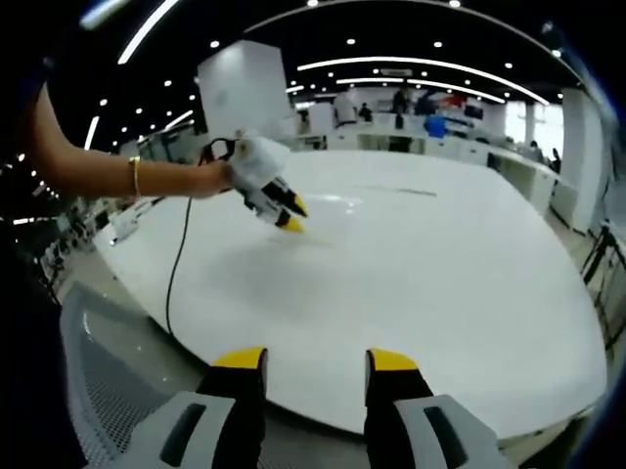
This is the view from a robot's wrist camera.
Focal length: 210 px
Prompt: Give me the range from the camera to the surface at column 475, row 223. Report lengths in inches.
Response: 14.9 inches

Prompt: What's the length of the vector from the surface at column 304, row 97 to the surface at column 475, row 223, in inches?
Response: 215.4 inches

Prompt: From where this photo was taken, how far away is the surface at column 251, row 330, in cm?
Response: 24.7 centimeters

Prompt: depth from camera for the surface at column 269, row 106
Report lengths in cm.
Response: 234.1 centimeters

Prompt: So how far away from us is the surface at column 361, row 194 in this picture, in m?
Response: 0.550 meters

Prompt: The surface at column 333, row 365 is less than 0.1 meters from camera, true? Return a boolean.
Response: False

